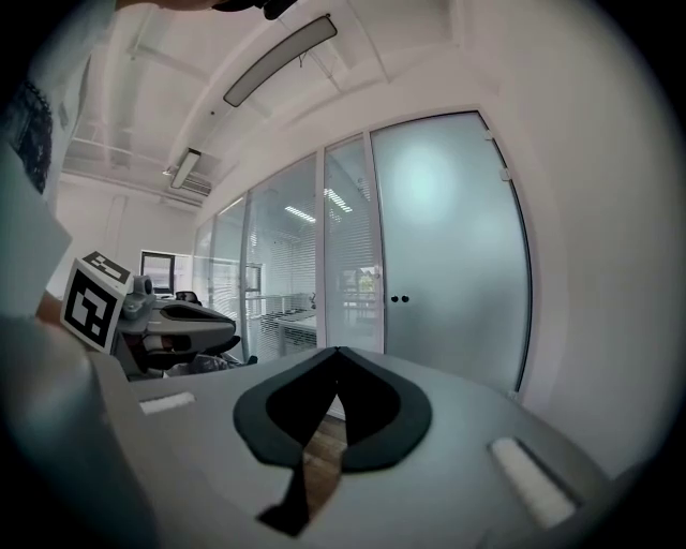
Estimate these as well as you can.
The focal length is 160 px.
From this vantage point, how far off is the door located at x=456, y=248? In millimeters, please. The camera is 741 millimeters from the door located at x=456, y=248.
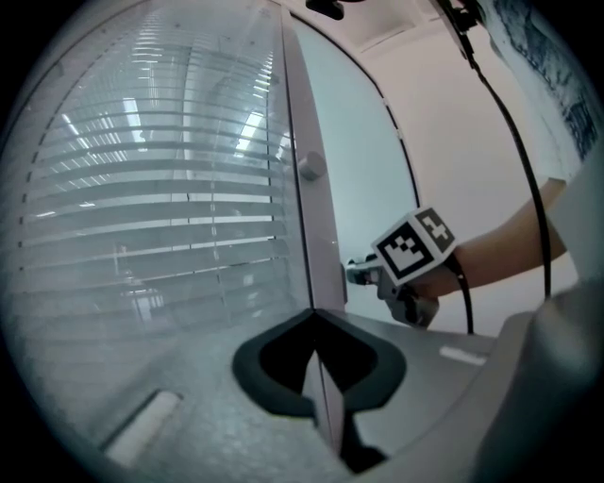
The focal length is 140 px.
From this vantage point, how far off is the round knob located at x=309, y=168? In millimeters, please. The camera is 137 millimeters from the round knob located at x=309, y=168.
